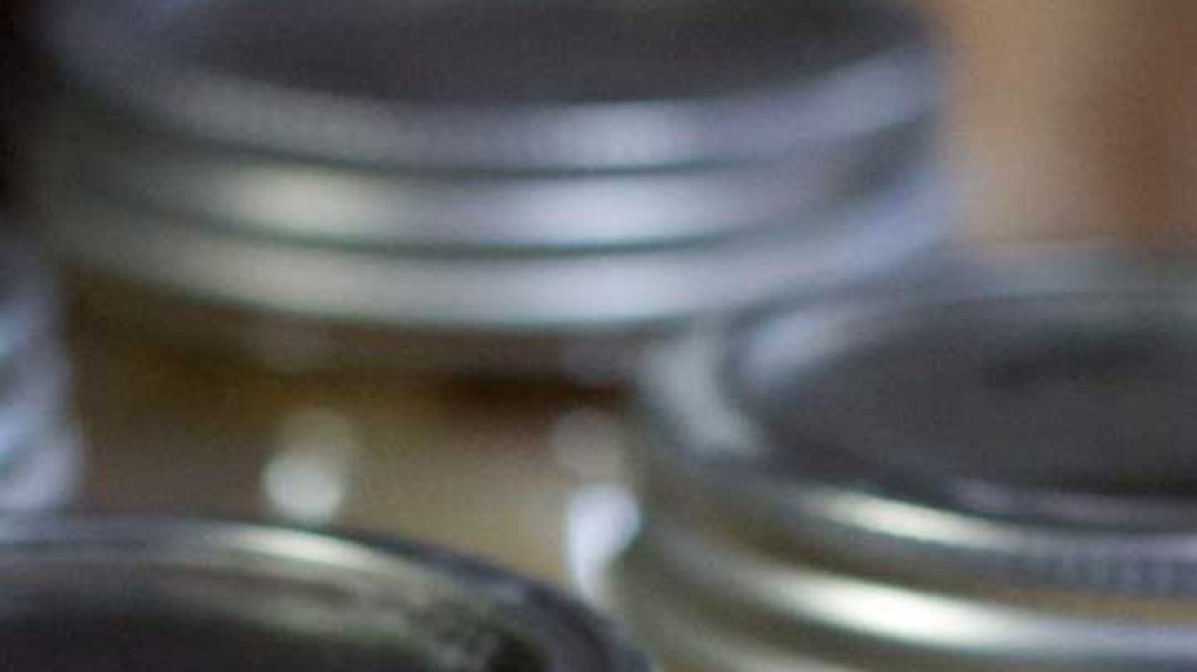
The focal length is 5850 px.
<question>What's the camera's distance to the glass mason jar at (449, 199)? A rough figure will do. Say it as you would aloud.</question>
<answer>Forty-seven centimetres.</answer>
